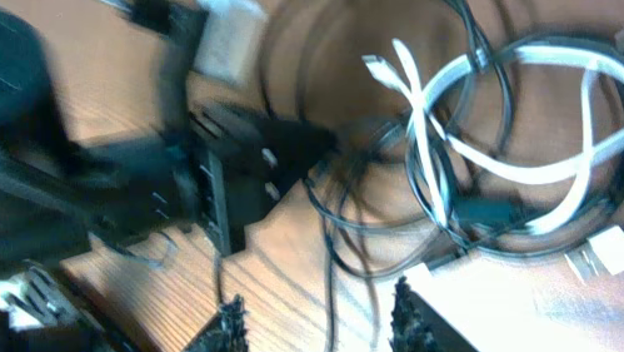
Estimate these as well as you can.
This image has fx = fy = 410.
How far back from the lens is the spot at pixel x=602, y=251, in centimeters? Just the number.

19

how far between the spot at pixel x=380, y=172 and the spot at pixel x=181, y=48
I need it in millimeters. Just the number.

147

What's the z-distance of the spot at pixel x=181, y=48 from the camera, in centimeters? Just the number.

18

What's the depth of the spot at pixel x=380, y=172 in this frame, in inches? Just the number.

11

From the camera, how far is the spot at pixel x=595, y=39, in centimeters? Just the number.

21

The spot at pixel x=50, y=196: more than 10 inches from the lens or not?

No.

